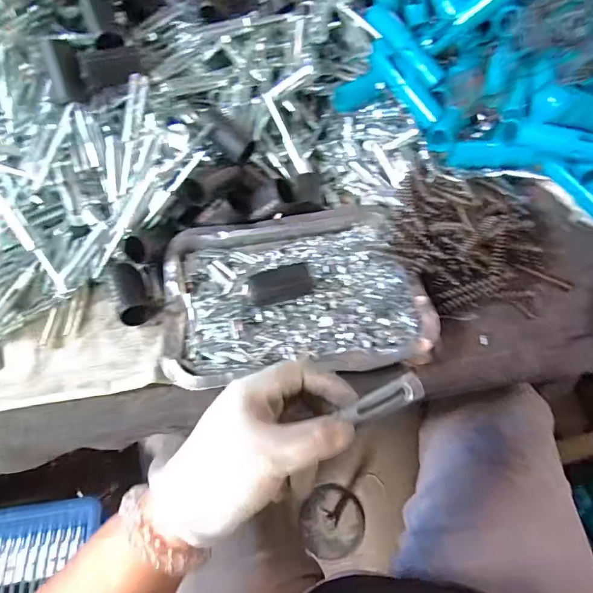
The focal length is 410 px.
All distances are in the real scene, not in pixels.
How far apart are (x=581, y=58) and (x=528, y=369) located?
14.33 inches

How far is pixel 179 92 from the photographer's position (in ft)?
1.591

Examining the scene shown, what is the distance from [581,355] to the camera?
39.5cm

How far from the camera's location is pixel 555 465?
0.450m

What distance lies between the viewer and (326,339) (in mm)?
396

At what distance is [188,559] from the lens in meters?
0.236

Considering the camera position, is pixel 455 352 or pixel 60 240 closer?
pixel 455 352

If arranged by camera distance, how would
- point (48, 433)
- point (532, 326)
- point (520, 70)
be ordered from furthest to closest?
point (520, 70) → point (532, 326) → point (48, 433)

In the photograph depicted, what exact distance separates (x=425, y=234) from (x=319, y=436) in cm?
26.0

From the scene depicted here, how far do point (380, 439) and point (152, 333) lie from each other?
654 mm

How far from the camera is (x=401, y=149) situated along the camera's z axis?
53.4 cm

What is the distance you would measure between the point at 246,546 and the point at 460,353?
293mm

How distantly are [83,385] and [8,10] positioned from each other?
45.3 centimetres

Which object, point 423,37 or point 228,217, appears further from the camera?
point 423,37

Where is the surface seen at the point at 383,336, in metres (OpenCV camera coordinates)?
(0.081, 0.037, 0.386)

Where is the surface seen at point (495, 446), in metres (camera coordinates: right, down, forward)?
(0.219, 0.165, 0.455)

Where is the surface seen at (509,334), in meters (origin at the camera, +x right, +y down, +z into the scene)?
(0.211, 0.037, 0.409)

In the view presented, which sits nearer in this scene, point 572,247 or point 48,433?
point 48,433

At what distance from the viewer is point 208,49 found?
49.7cm

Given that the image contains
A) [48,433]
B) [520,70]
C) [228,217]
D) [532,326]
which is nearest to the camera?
[48,433]

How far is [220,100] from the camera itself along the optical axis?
1.689 ft

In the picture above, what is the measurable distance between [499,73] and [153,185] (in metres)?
0.450

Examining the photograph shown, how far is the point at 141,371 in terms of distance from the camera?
388mm
